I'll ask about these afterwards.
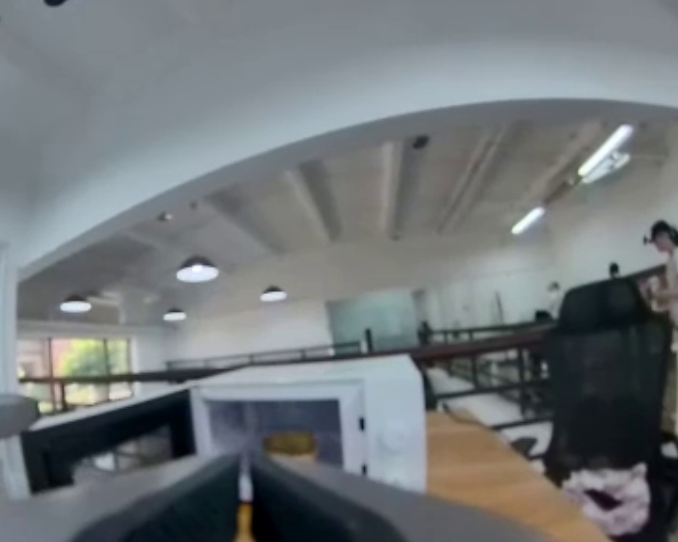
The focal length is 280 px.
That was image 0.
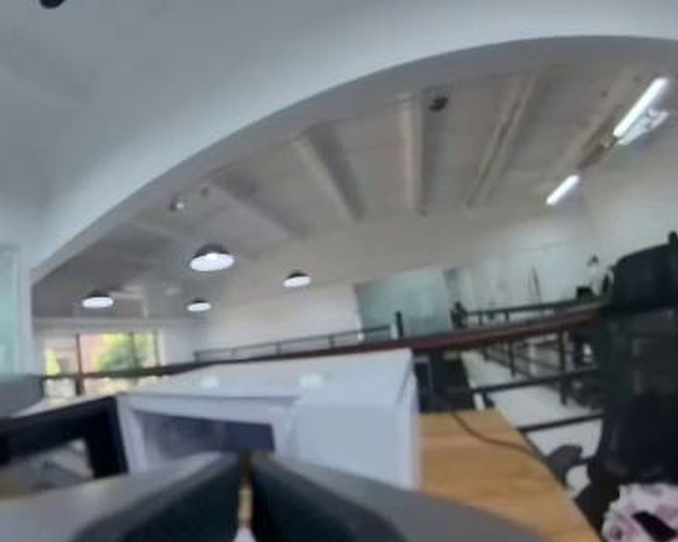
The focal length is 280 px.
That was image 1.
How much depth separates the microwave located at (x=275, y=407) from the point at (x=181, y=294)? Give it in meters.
5.21 meters.
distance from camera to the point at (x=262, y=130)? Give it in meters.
1.42 meters.
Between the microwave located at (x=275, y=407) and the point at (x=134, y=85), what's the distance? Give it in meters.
2.76 meters.
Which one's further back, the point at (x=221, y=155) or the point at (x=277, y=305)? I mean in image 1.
The point at (x=277, y=305).
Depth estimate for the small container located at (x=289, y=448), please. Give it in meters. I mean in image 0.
0.53 meters.
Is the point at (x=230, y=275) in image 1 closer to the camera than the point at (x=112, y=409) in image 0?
No.
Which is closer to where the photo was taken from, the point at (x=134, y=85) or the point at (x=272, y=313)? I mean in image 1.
The point at (x=134, y=85).
